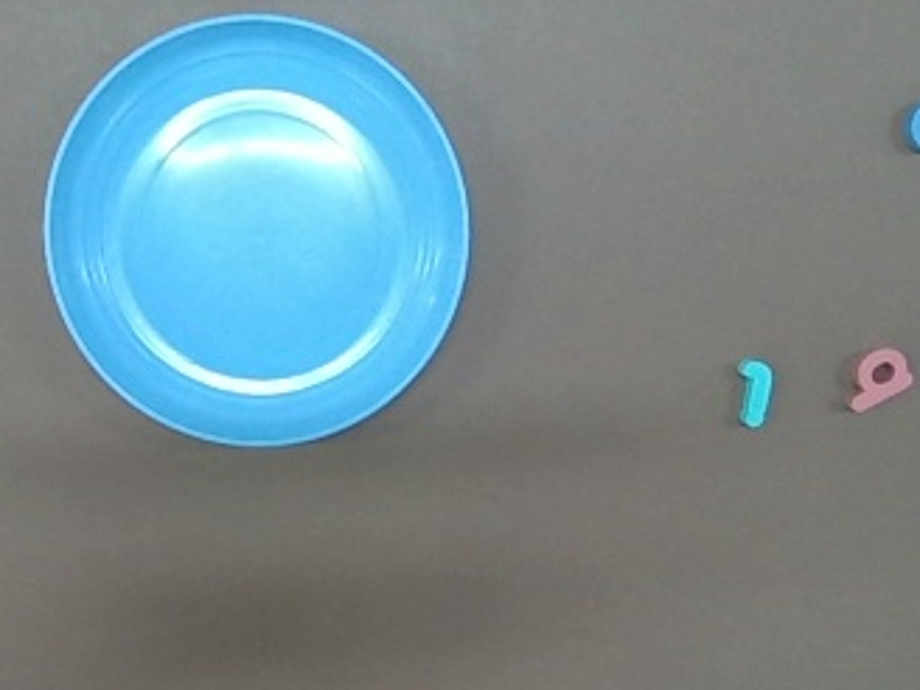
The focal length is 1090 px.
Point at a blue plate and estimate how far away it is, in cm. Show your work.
Pixel: (259, 200)
Opposite edges: (256, 15), (256, 444)
Apparent size = 444 - 15 = 429 px
Physical size: about 19.8 cm
Distance from the camera = focal length * physical size / apparent size = 1090 * 19.8 / 429 = 50.3 cm
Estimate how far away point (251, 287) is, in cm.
52.7
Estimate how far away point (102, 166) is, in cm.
50.8
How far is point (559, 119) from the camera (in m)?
0.515
